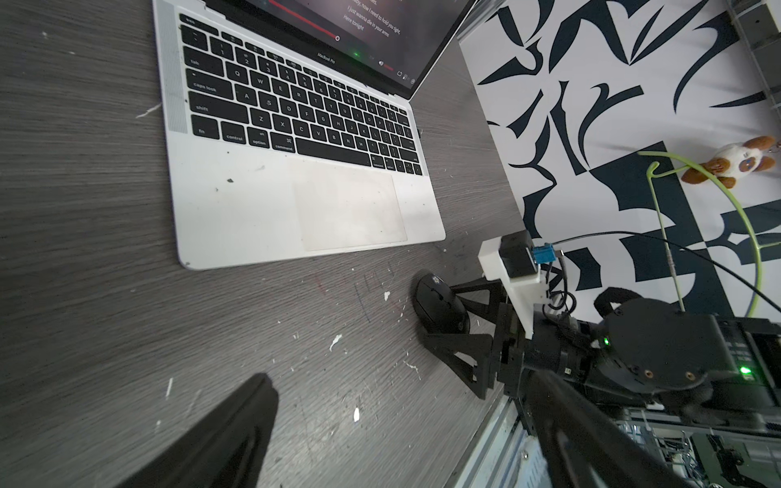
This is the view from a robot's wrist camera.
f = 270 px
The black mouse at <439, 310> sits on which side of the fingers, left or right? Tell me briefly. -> Confirmed: right.
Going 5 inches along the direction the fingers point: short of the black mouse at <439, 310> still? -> Yes.
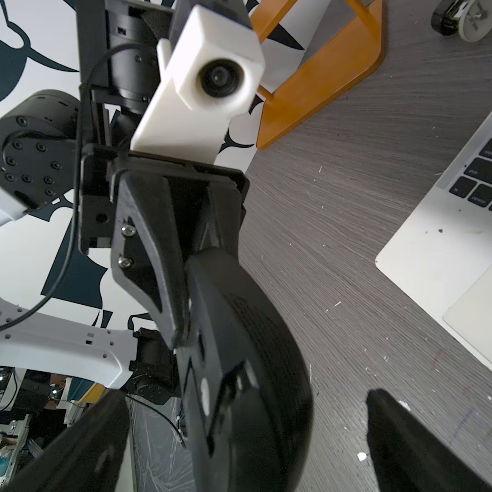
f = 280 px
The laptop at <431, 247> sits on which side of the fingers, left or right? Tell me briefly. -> Confirmed: right.
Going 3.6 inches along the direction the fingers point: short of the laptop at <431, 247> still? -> Yes.
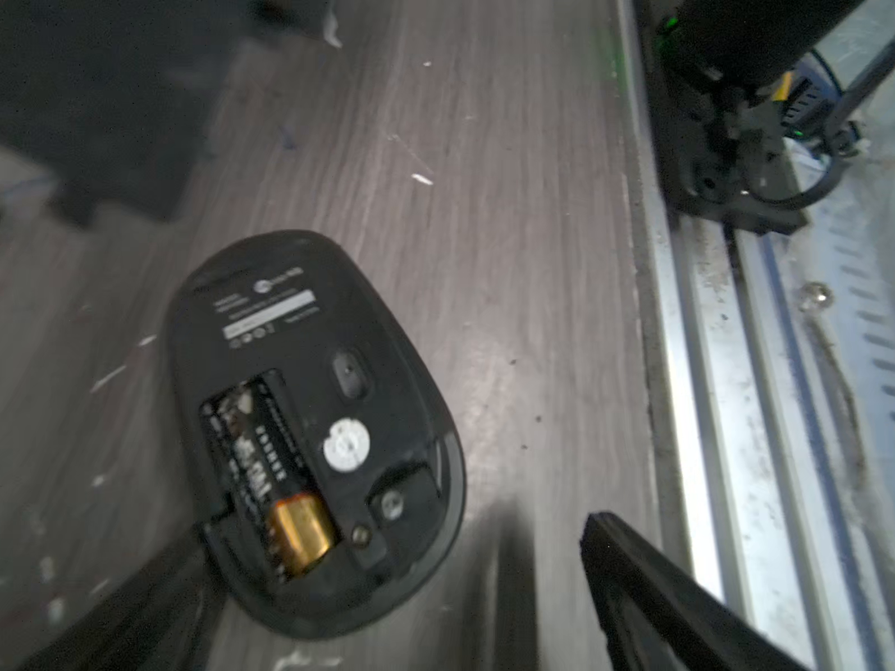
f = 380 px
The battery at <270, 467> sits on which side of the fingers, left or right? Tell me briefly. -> Confirmed: left.
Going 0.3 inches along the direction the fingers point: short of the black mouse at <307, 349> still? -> Yes.
